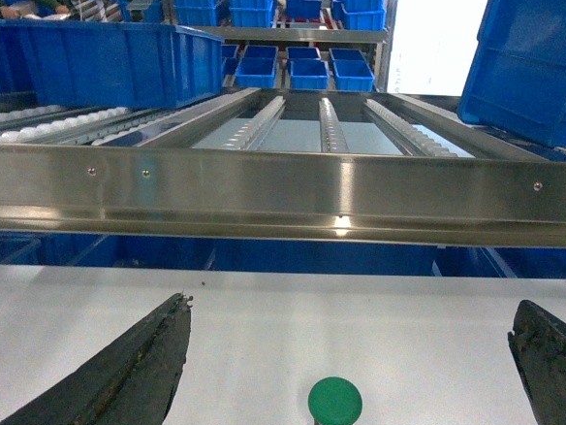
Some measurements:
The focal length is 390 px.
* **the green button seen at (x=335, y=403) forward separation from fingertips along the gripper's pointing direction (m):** 0.092
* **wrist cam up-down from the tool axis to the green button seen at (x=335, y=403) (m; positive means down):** +0.174
